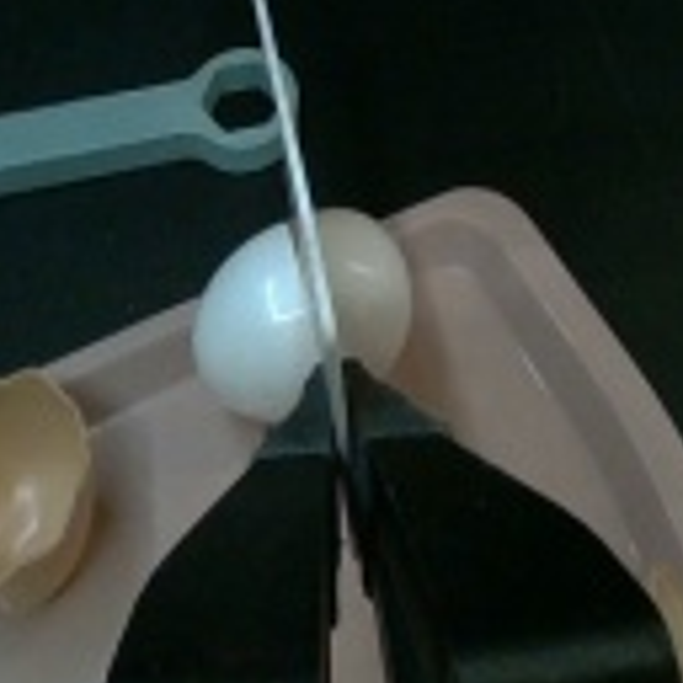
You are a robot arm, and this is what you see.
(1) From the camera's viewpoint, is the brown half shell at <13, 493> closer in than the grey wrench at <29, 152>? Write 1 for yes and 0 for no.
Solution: 1
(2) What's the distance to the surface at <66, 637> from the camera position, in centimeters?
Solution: The depth is 19.5 cm.
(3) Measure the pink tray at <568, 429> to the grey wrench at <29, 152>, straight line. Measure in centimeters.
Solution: I get 16.7 cm.
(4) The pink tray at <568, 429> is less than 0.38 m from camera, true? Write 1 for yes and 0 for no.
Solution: 1
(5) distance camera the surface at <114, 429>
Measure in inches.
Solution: The surface at <114, 429> sits about 8.6 in away.
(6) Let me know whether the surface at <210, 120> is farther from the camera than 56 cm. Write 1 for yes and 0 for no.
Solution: 0
